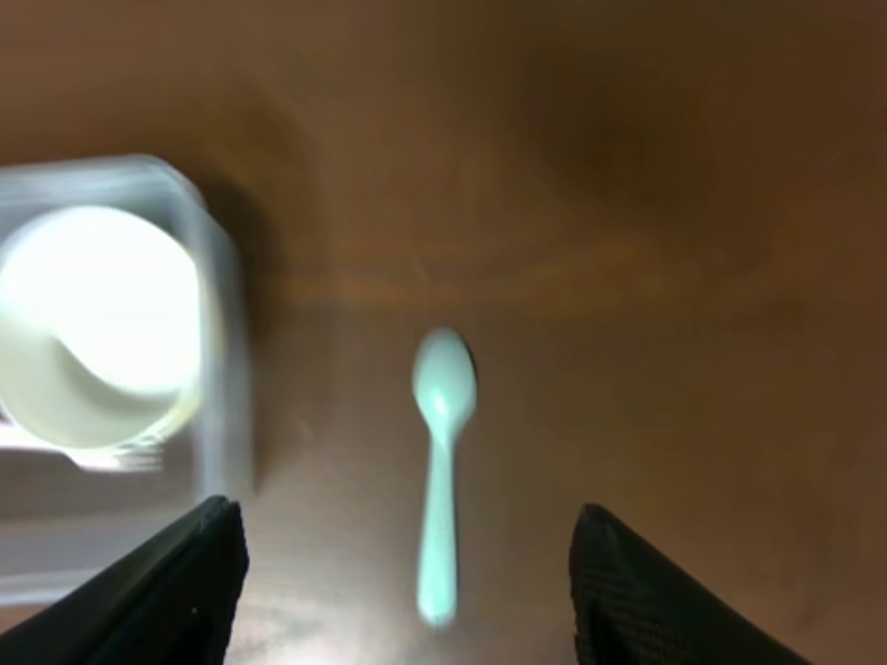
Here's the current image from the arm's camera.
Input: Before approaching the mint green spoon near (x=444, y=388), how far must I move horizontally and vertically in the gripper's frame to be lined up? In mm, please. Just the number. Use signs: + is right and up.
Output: 24, -98
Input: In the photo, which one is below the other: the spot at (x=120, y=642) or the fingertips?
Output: the spot at (x=120, y=642)
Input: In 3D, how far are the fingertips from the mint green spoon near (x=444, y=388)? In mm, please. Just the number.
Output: 243
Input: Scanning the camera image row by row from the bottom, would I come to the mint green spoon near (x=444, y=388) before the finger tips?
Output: no
